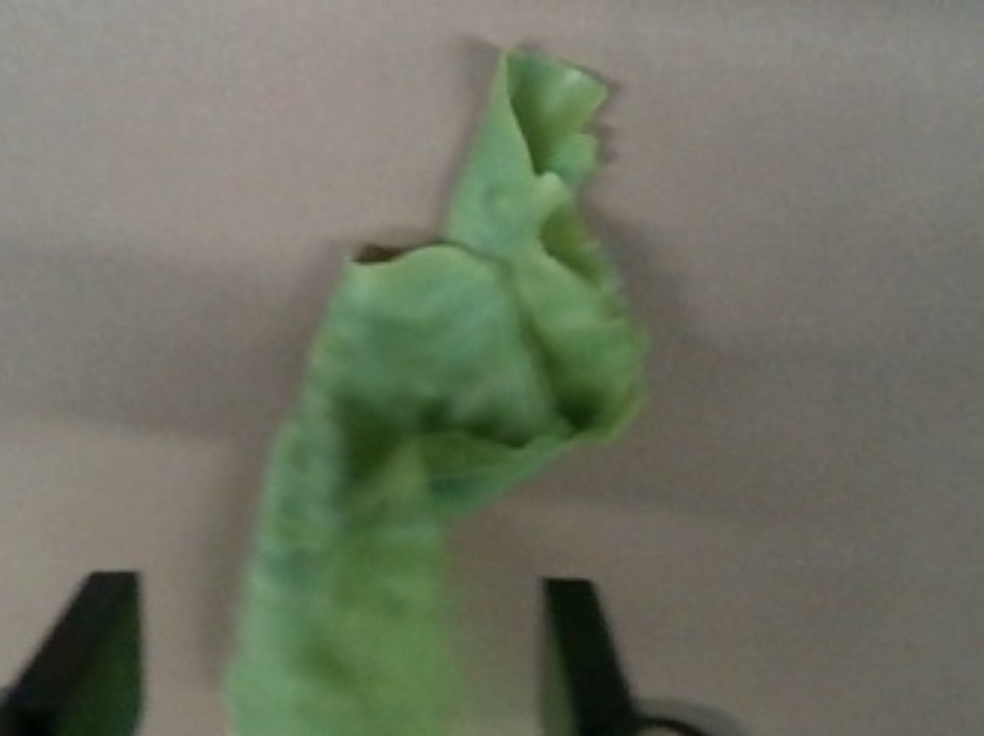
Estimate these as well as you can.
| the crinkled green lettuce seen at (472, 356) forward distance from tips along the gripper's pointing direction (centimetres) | 2.8 |
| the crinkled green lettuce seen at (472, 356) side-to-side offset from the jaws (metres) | 0.020 right |
